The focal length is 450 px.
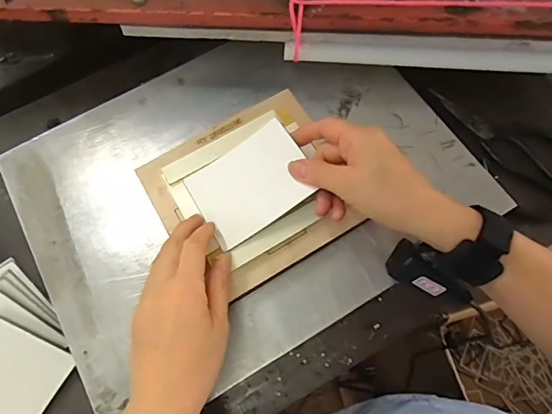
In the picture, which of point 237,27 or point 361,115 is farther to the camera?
point 361,115

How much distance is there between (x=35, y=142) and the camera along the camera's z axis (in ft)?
1.534

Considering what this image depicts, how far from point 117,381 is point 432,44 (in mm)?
415

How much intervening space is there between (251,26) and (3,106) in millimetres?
423

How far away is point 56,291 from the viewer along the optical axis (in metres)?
0.413

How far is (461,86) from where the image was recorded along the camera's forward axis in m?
0.519

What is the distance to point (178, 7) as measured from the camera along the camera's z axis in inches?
16.40

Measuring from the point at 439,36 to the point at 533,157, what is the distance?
0.571 feet

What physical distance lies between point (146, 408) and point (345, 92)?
14.02 inches

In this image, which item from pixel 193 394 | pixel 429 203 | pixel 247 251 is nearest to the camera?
pixel 193 394

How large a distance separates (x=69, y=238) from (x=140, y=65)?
0.805 feet

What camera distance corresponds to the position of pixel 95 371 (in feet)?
1.280

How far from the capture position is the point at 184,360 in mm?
315

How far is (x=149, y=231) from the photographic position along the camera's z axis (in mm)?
431

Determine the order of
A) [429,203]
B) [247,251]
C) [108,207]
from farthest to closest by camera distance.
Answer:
[108,207] → [247,251] → [429,203]

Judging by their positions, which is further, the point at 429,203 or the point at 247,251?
the point at 247,251

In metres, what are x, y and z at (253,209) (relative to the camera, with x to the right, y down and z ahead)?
(-0.021, 0.002, 0.409)

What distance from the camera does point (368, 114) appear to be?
480 millimetres

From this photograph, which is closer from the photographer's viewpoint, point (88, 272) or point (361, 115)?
point (88, 272)

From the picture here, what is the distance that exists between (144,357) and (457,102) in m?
0.420

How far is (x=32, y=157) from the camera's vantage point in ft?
1.506

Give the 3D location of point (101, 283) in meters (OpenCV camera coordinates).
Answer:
(-0.164, 0.071, 0.417)

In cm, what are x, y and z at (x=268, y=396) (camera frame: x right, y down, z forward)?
(-0.7, 16.9, 41.1)
